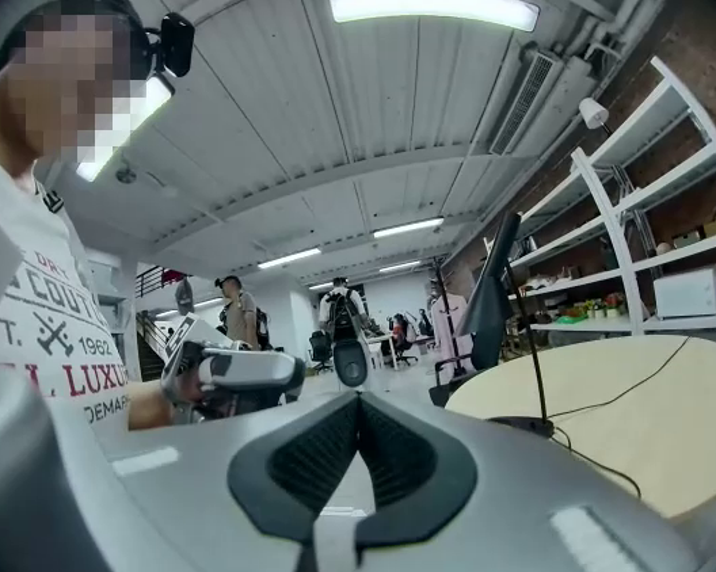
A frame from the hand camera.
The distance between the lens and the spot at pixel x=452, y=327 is 2.38 m.
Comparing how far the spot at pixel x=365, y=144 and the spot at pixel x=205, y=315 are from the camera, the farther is the spot at pixel x=205, y=315.
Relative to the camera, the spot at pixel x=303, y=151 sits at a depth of 1.89 m.
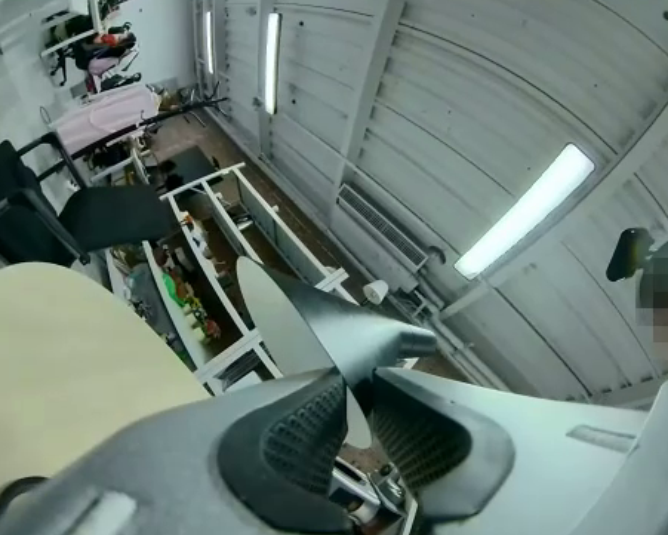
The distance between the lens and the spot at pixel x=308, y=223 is 3.12 m.
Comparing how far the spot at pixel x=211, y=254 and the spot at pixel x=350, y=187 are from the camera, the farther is the spot at pixel x=350, y=187.
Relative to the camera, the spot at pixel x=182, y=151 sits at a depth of 3.13 m.
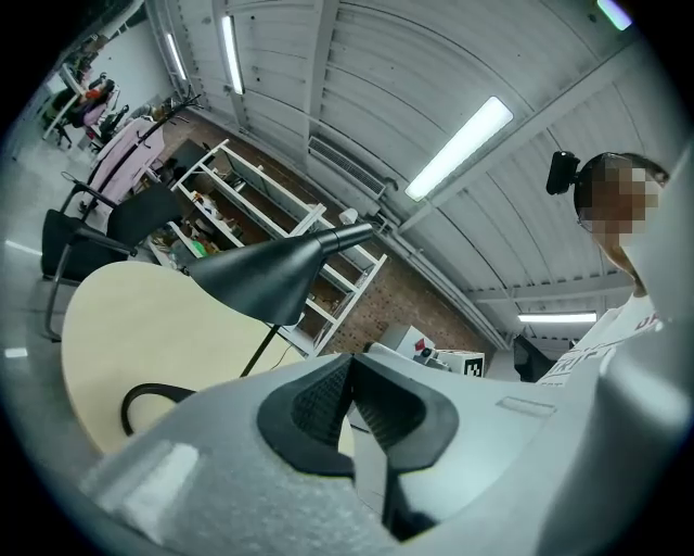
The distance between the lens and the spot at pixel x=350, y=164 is 1.92 m.
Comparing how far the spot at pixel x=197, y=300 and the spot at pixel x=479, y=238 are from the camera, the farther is the spot at pixel x=479, y=238.
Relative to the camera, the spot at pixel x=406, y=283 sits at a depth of 2.66 m.
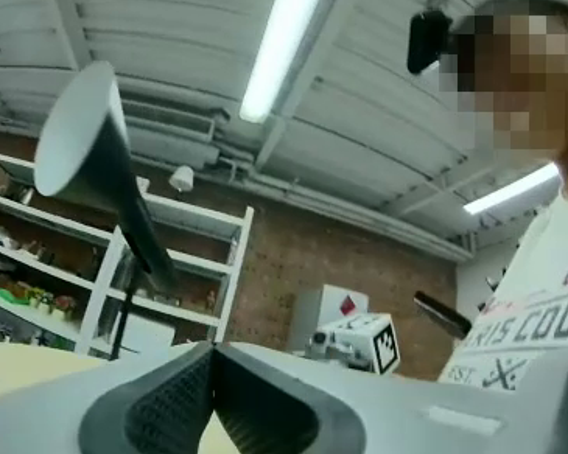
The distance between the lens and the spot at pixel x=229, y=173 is 2.52 m.
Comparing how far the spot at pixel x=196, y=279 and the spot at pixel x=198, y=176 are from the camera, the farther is the spot at pixel x=198, y=176.
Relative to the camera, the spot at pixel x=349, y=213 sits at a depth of 2.89 m.
